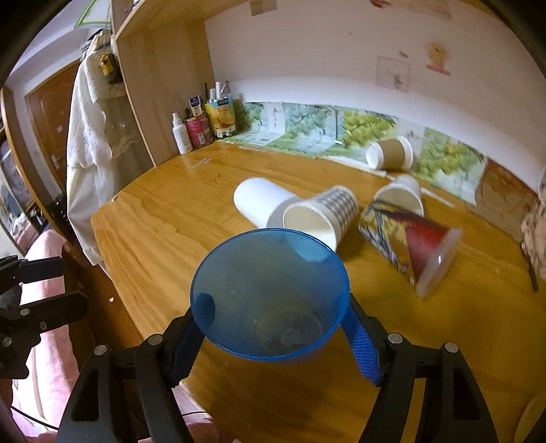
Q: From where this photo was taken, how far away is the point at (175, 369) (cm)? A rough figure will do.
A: I'd estimate 6 centimeters.
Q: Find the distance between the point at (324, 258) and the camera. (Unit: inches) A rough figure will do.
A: Approximately 4 inches.
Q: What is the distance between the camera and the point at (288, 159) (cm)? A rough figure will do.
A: 43 centimeters or so.
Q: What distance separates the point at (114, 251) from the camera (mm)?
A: 300 millimeters, roughly.
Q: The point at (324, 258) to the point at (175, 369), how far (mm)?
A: Somewhere around 86 millimeters.
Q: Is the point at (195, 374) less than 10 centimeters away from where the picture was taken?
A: no
